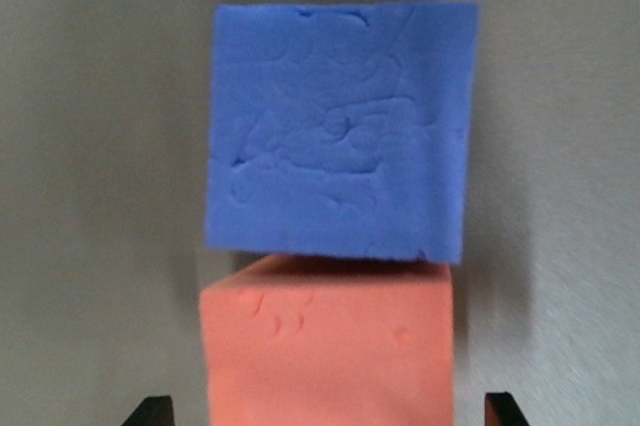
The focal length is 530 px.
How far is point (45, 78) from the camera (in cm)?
19.1
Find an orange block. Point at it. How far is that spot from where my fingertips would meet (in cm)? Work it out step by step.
Where the fingertips would meet: at (330, 400), depth ≈ 16.4 cm
Orange block: at (330, 350), depth ≈ 12.1 cm
Forward = object depth - fingertip depth = 12.1 - 16.4 = -4.3 cm
Right of the fingertips ≈ 0.3 cm
Down from the fingertips ≈ -2.7 cm
Straight-line distance = √(forward² + right² + down²) = √((-4.3)² + 0.3² + (-2.7)²) = 5.1 cm
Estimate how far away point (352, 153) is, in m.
0.118
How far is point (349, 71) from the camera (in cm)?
11.7
